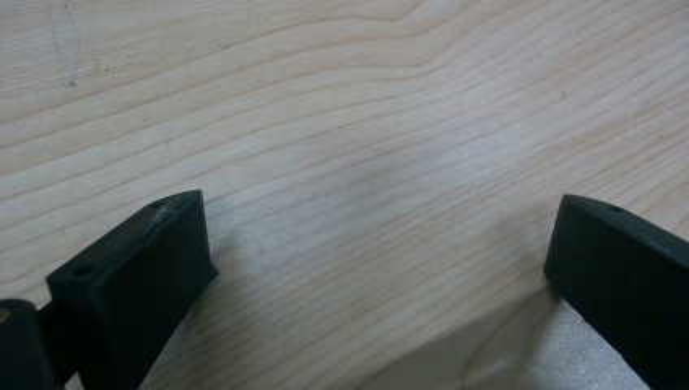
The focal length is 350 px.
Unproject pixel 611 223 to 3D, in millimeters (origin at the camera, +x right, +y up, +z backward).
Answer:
(50, -5, -65)

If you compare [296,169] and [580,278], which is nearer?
[580,278]

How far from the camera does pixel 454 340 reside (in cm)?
8.9

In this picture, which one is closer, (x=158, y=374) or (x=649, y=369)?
(x=649, y=369)

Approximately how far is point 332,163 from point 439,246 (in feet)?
0.134

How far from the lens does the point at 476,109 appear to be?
119 mm

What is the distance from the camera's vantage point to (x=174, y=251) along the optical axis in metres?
0.072

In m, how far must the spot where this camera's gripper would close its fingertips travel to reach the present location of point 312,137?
0.033

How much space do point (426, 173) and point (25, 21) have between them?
0.538ft

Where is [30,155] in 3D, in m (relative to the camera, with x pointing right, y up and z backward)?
(-0.101, 0.013, -0.112)

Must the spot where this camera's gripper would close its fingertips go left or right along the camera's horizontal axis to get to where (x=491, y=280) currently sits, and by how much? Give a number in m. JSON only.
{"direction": "right", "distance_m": 0.030}

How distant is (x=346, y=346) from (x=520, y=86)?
0.104 meters

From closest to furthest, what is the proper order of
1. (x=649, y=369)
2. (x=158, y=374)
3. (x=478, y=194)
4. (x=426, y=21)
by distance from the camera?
(x=649, y=369), (x=158, y=374), (x=478, y=194), (x=426, y=21)

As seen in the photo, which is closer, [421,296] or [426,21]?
[421,296]

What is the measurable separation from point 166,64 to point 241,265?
82 millimetres

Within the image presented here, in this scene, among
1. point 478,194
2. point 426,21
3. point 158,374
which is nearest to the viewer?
point 158,374

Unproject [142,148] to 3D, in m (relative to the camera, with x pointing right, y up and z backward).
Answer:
(-0.065, 0.015, -0.113)

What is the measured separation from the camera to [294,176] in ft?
0.357

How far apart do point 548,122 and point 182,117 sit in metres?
0.123

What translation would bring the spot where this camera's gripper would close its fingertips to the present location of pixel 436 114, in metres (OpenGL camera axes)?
(0.021, 0.035, -0.005)

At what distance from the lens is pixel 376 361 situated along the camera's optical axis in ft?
0.286

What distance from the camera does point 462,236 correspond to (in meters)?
0.101

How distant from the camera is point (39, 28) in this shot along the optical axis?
5.33 inches

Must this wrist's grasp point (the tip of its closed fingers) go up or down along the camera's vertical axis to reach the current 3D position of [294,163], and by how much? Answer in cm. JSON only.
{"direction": "up", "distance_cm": 1.7}

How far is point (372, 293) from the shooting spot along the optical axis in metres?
0.094

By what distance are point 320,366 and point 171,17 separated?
0.456 ft

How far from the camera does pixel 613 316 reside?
0.066m
